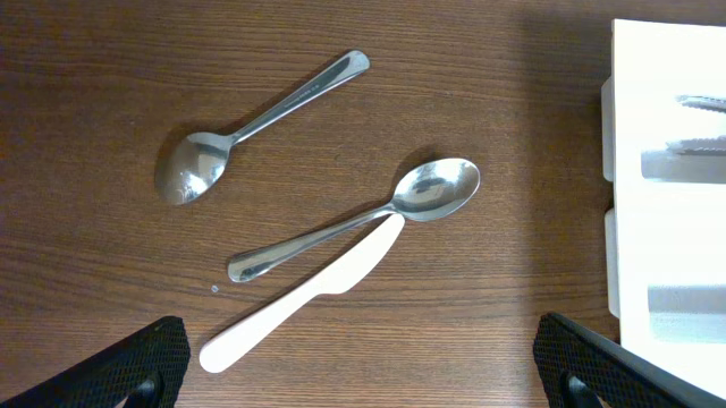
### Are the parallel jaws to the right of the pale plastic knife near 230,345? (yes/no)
yes

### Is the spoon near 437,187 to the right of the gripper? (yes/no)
yes

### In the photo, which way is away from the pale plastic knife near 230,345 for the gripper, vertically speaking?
up

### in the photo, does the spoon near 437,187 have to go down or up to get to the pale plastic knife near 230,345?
down

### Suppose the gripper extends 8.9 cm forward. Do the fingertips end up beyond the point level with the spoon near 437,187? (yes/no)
no

